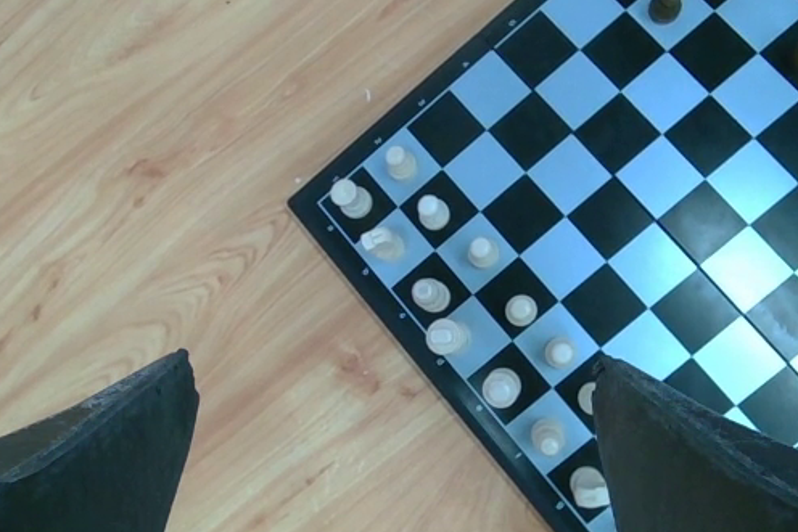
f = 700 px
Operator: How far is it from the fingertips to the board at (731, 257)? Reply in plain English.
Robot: Something like 26 cm.
